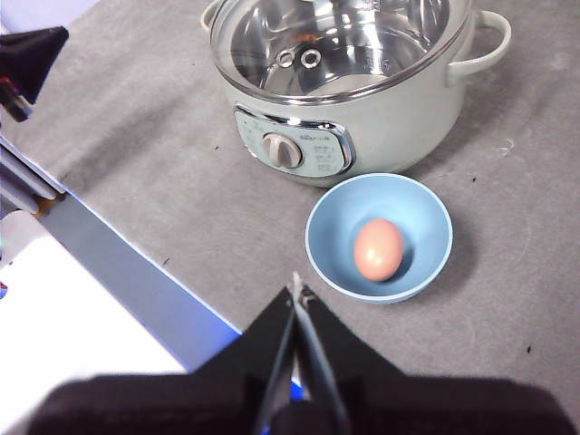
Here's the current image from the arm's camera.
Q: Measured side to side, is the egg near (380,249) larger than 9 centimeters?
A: No
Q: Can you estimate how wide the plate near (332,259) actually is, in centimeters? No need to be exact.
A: 12 centimeters
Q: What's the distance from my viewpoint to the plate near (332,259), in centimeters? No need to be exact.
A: 37 centimeters
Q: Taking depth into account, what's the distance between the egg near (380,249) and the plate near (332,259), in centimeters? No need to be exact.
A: 5 centimeters
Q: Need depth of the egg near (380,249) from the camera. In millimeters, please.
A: 352 millimeters
